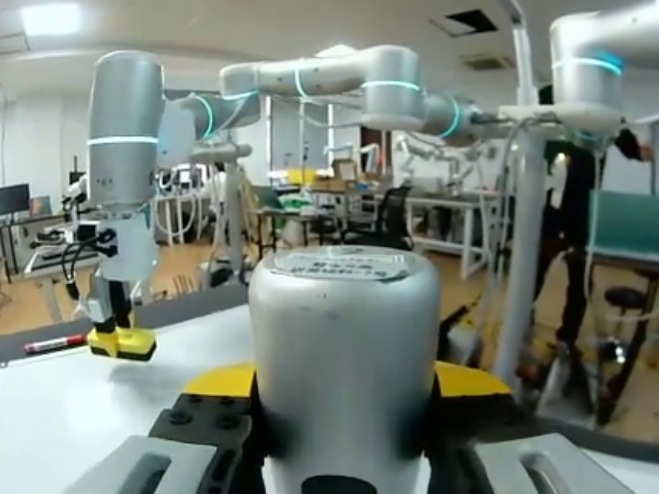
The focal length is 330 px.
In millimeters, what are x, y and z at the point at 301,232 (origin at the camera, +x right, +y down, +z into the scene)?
(-374, -194, 4392)

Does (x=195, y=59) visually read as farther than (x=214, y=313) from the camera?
Yes

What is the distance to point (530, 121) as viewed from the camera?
699 millimetres

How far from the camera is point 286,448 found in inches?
3.15

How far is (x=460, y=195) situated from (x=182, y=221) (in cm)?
377.4

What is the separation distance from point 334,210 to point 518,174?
1662 millimetres

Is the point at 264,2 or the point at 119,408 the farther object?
the point at 264,2

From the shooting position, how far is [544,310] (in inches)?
79.18

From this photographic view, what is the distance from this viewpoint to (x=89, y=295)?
340 mm

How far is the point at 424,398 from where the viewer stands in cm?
8.1

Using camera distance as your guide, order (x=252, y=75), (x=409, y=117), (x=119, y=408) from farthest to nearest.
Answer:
(x=252, y=75) → (x=409, y=117) → (x=119, y=408)

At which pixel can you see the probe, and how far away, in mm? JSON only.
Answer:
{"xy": [344, 355], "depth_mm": 71}

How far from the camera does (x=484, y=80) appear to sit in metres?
3.928

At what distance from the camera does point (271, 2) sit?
2.303m

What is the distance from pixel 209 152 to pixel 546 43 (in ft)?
11.949

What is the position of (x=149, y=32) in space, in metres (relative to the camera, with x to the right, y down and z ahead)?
(-1.977, -2.221, 2.516)

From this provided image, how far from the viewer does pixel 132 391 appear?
37.2cm

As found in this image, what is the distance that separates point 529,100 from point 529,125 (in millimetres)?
125
